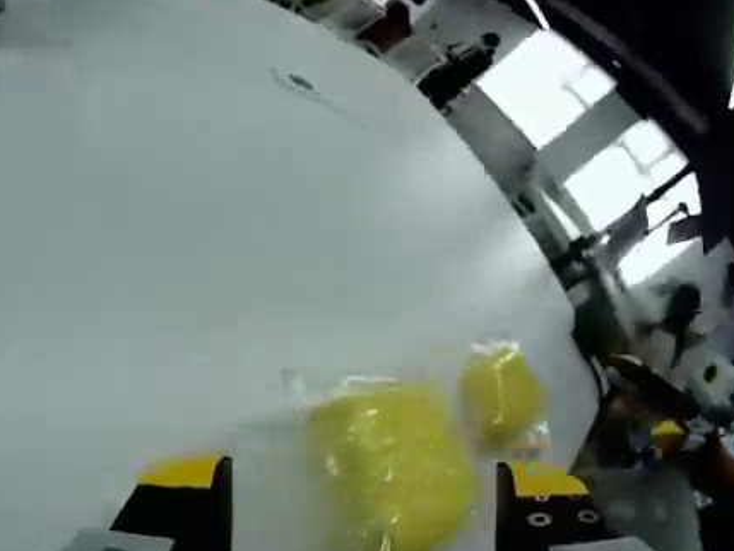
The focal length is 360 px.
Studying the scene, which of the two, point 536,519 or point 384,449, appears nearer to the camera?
point 536,519

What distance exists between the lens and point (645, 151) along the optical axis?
3292mm

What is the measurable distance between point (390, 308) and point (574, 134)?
15.873ft

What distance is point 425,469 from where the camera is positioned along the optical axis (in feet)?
0.526

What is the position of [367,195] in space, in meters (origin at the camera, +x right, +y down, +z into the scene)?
(0.000, -0.083, 0.374)

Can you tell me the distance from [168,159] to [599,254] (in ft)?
3.363

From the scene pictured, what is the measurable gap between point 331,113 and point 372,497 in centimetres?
45.0

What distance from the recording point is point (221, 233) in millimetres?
214

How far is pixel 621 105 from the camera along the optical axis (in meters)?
3.423

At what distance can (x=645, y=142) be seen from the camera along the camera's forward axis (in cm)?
327.9

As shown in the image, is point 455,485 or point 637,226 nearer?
point 455,485

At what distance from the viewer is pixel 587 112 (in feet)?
12.241

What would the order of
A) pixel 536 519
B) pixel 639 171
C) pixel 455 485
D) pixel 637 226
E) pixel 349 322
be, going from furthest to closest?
pixel 639 171
pixel 637 226
pixel 349 322
pixel 455 485
pixel 536 519

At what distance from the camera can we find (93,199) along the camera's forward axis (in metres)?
0.160

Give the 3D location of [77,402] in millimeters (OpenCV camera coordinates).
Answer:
(-118, 51, 106)

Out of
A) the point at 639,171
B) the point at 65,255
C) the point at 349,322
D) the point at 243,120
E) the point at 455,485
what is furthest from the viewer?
the point at 639,171

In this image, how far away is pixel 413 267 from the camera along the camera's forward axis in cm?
35.1

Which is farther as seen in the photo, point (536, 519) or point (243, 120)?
point (243, 120)

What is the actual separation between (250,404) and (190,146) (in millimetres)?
194

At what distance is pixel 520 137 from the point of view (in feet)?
4.816

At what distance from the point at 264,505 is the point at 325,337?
112mm

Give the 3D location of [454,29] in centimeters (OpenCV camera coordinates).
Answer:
(140.4, -398.1, 475.3)

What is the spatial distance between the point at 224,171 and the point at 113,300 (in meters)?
0.140
